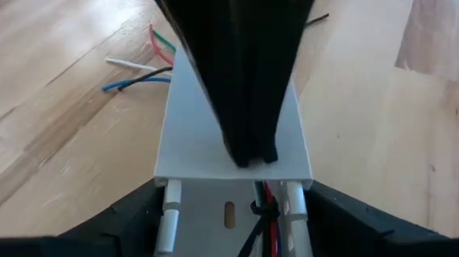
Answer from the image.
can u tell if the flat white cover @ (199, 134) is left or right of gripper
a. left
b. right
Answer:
a
